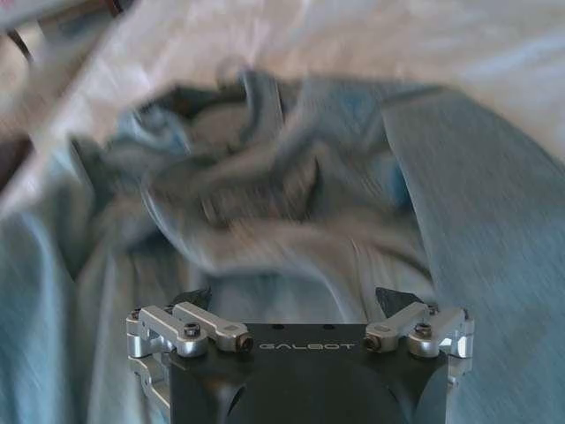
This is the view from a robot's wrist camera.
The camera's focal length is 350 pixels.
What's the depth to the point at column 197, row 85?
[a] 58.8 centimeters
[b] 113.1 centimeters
a
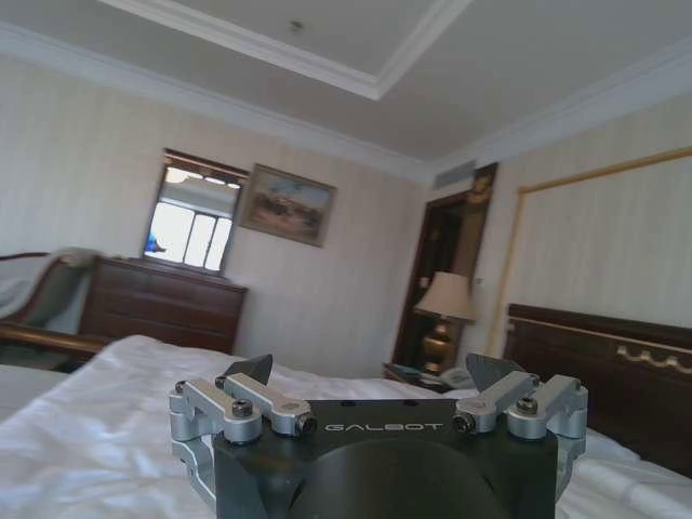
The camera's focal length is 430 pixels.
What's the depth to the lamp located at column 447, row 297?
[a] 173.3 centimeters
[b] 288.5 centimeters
b
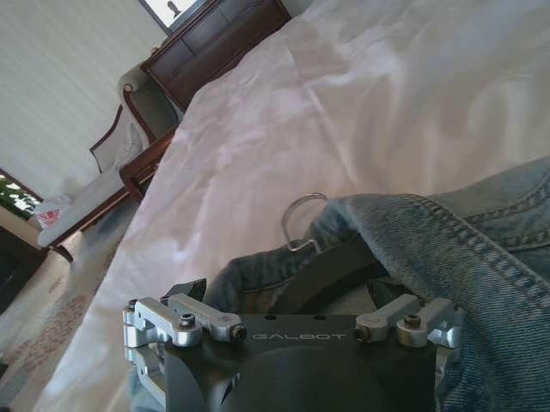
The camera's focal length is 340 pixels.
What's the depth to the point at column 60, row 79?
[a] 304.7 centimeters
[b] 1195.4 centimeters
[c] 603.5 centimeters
a
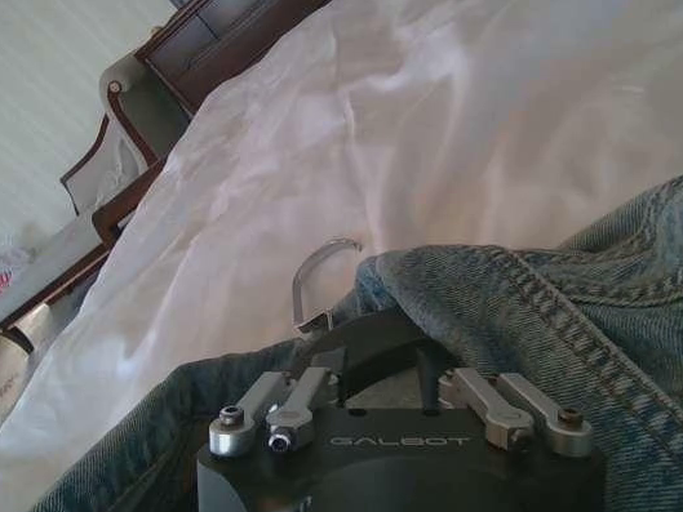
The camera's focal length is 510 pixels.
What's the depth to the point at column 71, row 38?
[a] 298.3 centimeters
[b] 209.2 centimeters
a
